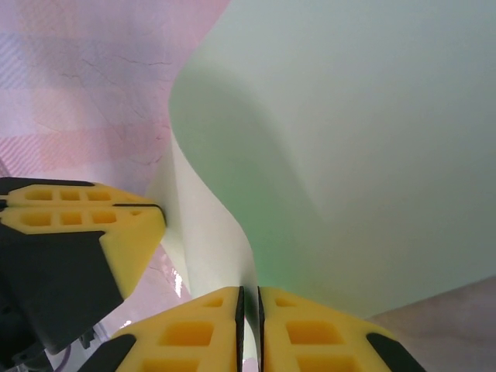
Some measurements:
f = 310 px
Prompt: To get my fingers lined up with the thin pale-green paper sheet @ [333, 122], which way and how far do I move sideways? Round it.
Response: 2 cm to the right

